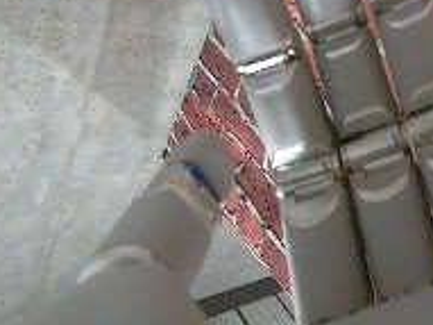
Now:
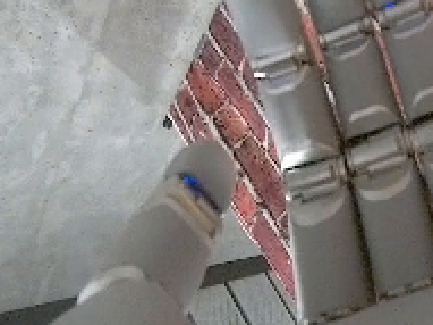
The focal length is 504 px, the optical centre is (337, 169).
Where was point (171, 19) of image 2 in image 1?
[162, 53]
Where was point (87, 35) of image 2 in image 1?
[82, 77]
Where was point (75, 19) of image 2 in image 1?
[69, 63]
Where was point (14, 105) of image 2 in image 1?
[15, 153]
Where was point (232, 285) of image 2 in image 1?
[243, 310]
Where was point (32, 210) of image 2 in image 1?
[39, 255]
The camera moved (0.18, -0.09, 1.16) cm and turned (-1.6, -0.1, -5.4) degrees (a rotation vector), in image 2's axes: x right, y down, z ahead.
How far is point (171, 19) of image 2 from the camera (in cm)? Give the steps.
Same point in image 1: (162, 53)
Lens distortion: small, but non-square pixels can throw off triangulation
Estimated depth ~ 110.8 cm
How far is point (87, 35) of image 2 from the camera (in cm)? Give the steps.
Same point in image 1: (82, 77)
Lens distortion: small, but non-square pixels can throw off triangulation
Estimated depth ~ 102.1 cm
